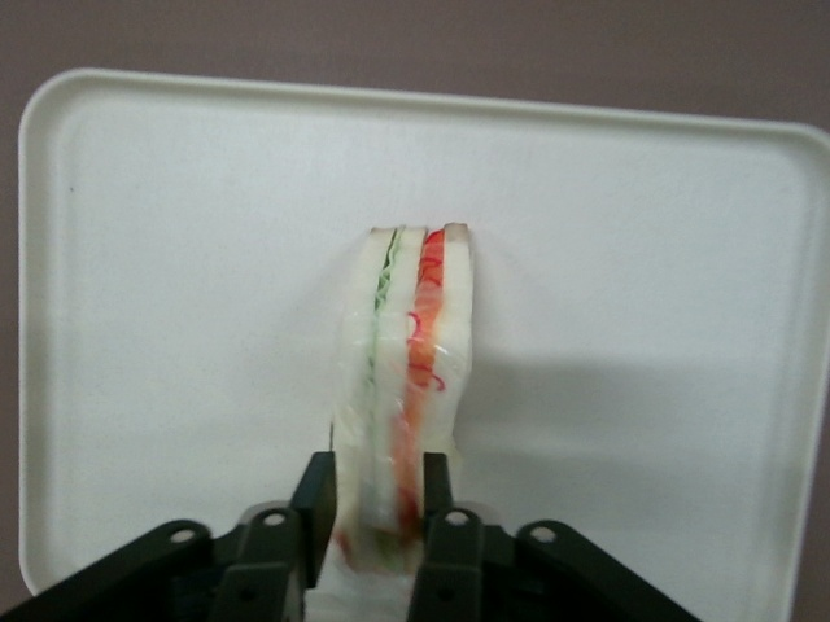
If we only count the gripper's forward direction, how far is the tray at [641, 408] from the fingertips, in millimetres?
80
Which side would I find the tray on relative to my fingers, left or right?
right
